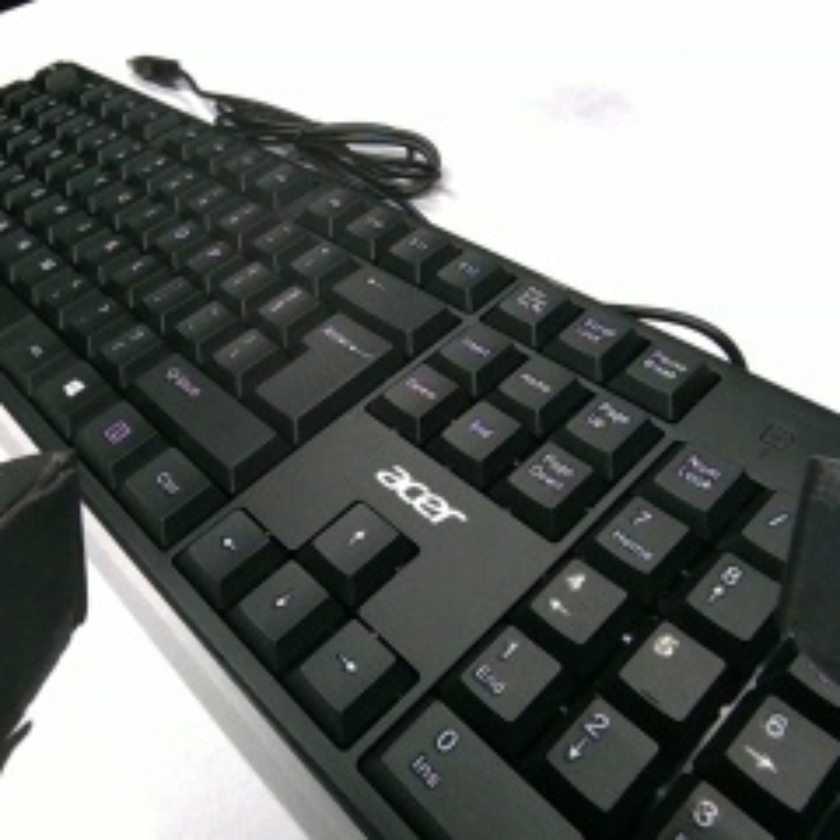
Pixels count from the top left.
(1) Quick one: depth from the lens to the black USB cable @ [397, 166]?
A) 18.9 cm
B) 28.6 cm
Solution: B
